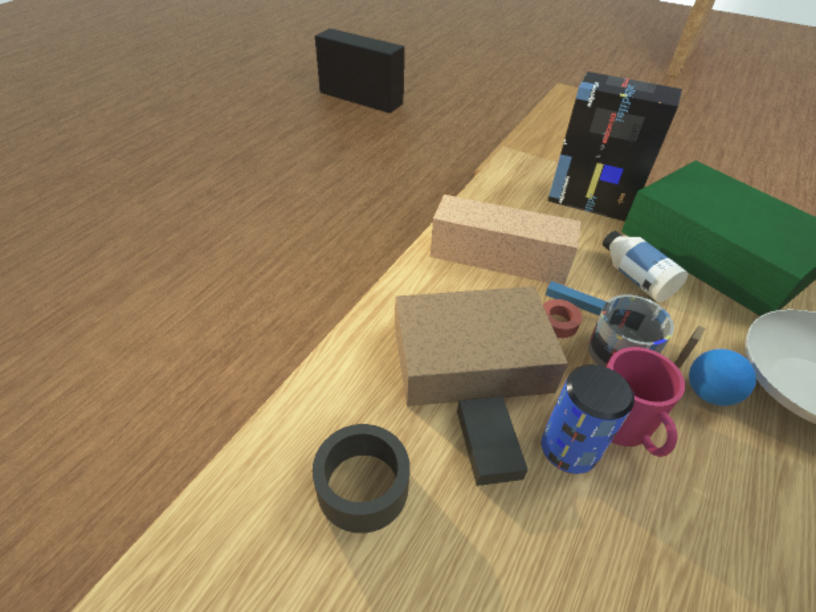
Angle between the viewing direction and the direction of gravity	44°
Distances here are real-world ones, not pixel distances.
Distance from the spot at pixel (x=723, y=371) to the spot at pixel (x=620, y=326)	145 mm
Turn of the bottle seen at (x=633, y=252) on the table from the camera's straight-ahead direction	31°
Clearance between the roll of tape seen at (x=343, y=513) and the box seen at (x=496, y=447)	74 mm
